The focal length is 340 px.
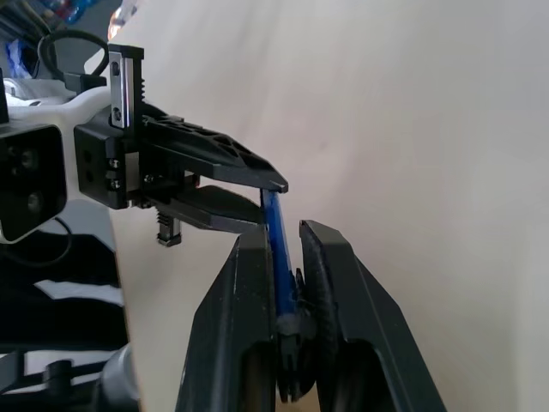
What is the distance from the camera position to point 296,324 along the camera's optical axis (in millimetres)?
69

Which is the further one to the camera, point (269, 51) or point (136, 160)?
point (269, 51)

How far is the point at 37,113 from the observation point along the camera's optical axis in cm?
15.6

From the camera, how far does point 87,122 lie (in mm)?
164

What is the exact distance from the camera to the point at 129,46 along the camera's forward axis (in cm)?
14.7

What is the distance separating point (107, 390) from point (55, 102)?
34.3cm

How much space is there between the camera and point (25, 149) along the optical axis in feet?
0.460

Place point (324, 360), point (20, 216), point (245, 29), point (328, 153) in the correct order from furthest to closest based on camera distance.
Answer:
point (245, 29) → point (328, 153) → point (20, 216) → point (324, 360)

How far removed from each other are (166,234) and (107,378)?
30.1 centimetres

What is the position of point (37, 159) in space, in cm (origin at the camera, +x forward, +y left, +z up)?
(14.6, 10.1, 2.0)

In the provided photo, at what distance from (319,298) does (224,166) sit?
0.306ft

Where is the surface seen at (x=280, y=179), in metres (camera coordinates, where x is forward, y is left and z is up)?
(0.144, -0.004, 0.011)

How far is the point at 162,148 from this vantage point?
0.539 ft

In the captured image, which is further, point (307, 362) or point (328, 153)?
point (328, 153)

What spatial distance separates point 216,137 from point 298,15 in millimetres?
222

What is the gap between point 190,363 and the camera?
57 mm

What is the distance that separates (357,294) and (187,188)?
12.9cm

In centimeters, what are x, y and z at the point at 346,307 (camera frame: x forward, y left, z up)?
(6.3, -1.4, -1.9)

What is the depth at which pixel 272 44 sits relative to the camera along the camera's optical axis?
0.330 m

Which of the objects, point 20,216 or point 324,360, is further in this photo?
point 20,216

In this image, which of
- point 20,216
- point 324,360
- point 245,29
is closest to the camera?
point 324,360

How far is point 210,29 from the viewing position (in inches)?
15.91

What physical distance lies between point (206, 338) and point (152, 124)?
5.35 inches
